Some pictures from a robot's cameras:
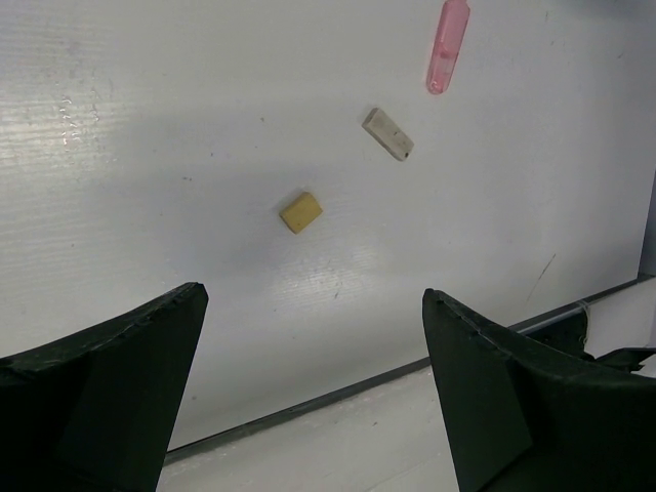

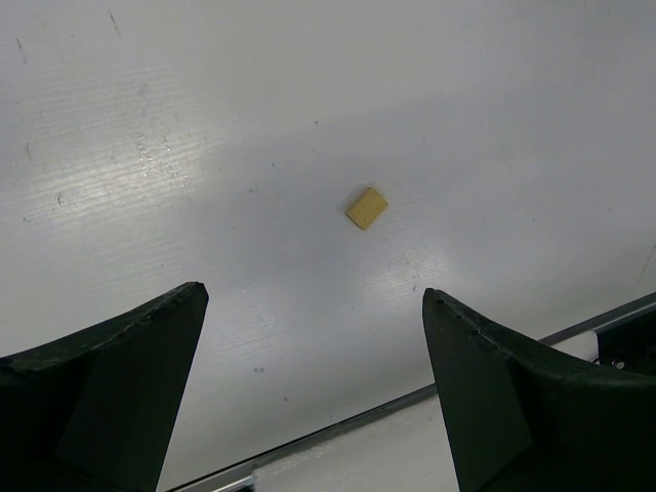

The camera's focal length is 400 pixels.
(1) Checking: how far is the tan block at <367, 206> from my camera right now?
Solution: 35.0 centimetres
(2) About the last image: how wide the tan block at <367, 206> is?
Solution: 2.4 centimetres
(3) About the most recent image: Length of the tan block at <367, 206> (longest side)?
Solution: 3.3 centimetres
